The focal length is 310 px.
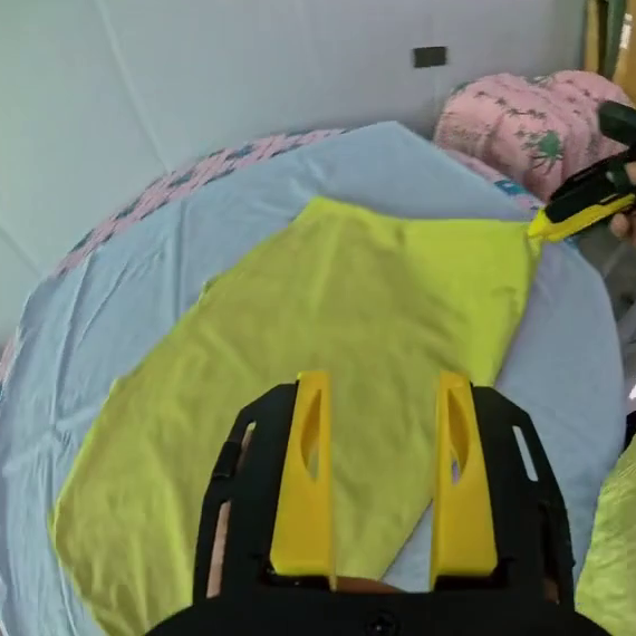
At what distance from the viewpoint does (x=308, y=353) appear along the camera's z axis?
42.5cm

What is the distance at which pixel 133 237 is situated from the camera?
0.846 meters

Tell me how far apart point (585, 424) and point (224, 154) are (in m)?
1.235

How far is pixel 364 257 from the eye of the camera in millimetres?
517

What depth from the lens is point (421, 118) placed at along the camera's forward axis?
138.2 centimetres

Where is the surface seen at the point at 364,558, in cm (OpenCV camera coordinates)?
(3.8, 24.3, 25.8)

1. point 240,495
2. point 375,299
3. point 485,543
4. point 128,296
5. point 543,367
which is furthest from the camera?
point 128,296

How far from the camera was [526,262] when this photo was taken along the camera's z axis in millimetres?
449

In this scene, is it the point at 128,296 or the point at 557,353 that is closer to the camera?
the point at 557,353

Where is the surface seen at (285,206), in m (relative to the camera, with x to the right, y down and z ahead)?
(-0.077, -0.244, 0.689)

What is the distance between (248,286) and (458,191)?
18.29 inches

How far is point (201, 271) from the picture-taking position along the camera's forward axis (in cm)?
62.5

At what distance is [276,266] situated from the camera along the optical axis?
0.557m

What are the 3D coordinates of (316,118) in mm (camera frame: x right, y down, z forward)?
(-39, -820, 1196)

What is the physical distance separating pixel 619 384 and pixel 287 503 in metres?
0.488

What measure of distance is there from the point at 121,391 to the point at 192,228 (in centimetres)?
42.9

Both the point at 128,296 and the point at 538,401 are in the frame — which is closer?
the point at 538,401

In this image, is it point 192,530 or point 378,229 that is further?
point 378,229

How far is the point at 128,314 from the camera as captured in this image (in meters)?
0.624

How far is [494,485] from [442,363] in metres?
0.326

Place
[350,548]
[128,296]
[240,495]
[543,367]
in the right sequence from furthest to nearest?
[128,296] → [543,367] → [350,548] → [240,495]

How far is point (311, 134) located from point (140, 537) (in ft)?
3.630

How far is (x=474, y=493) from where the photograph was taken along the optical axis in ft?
0.206
